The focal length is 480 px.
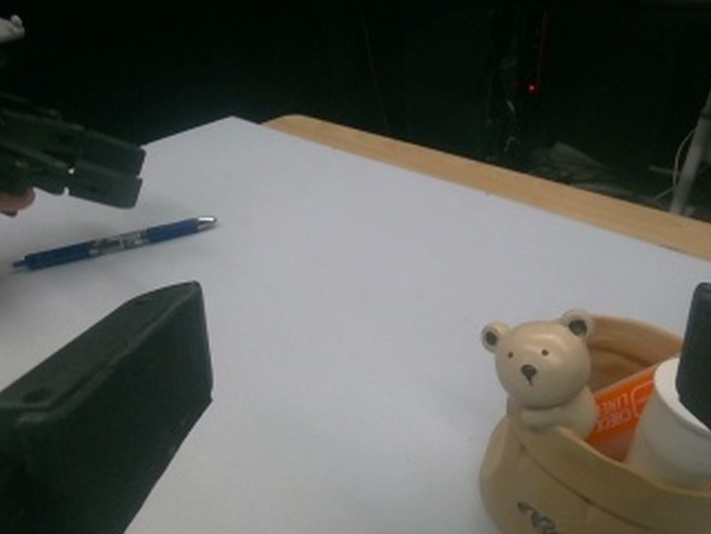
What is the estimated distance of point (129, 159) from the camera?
14.97 inches

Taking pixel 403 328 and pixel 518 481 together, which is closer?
pixel 518 481

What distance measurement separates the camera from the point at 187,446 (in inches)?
9.45

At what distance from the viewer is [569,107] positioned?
1835 mm

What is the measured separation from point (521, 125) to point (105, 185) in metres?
1.87

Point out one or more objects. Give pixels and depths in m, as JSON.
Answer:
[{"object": "white cylinder", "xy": [678, 434], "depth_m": 0.119}]

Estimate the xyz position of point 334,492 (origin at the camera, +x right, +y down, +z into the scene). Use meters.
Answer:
(-0.009, 0.099, 0.213)

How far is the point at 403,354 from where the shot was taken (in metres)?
0.28

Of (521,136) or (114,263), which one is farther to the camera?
(521,136)

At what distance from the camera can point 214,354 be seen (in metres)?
0.29

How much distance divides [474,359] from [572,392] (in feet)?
0.44

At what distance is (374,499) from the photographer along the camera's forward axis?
208 millimetres

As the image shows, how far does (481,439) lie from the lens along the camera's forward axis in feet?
0.75

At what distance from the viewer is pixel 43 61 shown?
88.4cm

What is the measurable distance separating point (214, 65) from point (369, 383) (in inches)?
41.96

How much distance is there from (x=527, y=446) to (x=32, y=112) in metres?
0.38

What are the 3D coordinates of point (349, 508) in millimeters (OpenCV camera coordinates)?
(-2, 103, 206)

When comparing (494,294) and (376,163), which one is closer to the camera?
(494,294)
